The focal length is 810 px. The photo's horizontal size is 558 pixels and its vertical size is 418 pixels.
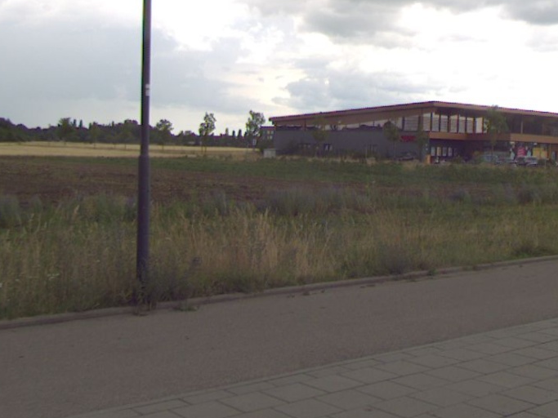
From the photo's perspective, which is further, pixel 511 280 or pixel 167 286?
pixel 511 280

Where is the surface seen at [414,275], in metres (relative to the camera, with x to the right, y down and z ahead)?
(1.57, 0.73, 9.33)

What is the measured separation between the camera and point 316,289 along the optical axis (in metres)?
8.30

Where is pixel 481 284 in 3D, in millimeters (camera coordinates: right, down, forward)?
(2164, 775, 8647)

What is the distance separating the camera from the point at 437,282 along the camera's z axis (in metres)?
8.83

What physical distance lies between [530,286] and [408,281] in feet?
4.21

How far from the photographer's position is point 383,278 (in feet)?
29.9

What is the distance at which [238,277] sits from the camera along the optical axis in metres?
8.16

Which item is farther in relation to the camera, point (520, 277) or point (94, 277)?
point (520, 277)

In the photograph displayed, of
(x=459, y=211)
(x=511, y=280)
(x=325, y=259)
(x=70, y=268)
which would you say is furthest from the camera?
(x=459, y=211)

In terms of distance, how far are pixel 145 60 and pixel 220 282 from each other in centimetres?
219

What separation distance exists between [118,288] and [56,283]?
0.53 m

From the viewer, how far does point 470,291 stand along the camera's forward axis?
821cm

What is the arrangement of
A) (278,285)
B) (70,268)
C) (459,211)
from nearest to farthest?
(70,268) < (278,285) < (459,211)

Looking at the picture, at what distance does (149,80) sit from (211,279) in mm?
1958

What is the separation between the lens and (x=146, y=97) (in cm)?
732

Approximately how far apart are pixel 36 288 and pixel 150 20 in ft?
8.41

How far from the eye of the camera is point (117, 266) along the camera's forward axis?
7471 mm

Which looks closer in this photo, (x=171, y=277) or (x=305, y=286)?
(x=171, y=277)

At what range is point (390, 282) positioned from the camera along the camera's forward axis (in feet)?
28.9

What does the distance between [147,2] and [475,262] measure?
17.2 ft

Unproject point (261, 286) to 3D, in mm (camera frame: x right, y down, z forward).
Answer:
(-167, 741, 8152)

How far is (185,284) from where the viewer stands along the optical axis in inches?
303
